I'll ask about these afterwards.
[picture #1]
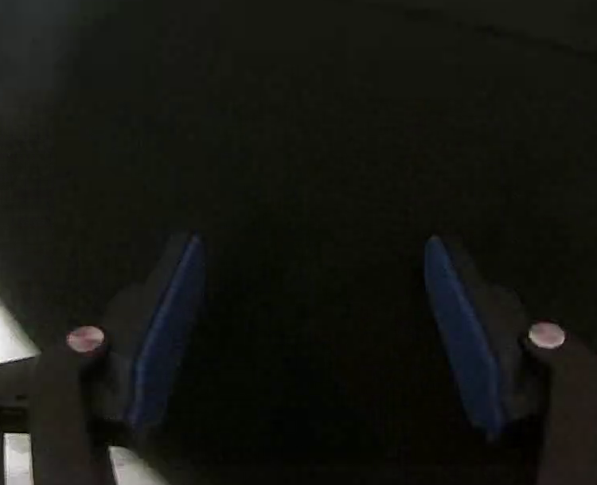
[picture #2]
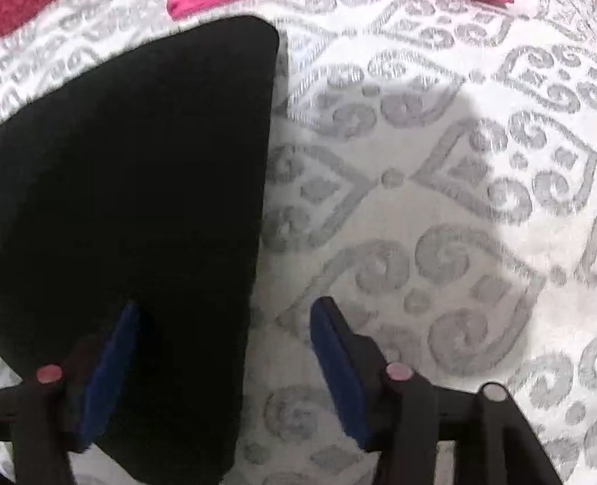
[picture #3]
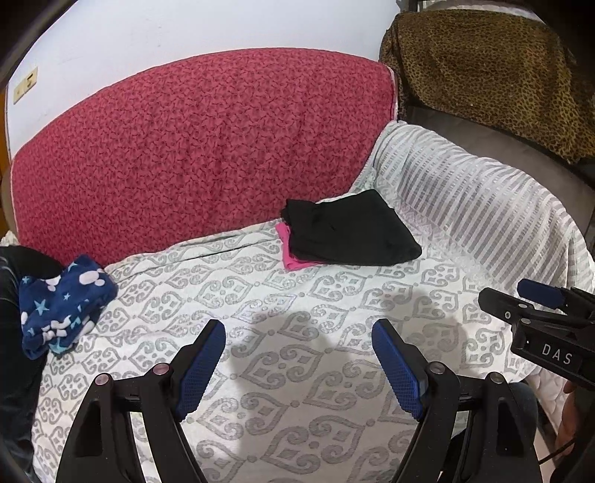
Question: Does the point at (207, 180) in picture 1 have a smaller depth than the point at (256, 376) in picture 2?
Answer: Nope

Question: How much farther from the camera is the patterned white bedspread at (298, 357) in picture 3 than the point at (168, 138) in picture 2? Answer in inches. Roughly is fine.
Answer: 5 in

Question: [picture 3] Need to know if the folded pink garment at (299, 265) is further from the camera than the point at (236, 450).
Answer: Yep

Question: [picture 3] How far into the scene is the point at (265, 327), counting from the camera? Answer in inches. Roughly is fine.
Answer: 13 in

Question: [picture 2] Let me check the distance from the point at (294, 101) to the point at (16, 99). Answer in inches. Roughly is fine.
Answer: 12 in

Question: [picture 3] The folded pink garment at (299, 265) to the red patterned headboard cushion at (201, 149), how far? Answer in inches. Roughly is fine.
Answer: 13 in

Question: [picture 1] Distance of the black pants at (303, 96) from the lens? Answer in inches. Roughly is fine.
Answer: 6 in

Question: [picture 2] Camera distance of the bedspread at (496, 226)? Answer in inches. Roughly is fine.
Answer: 5 in

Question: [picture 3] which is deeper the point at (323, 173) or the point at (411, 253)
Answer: The point at (323, 173)

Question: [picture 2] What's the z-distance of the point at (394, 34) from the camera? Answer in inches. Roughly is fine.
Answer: 7 in

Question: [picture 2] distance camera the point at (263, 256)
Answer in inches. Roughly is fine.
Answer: 6 in

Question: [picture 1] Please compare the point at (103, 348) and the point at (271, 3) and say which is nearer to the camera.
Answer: The point at (103, 348)

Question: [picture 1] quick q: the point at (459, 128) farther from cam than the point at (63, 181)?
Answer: Nope

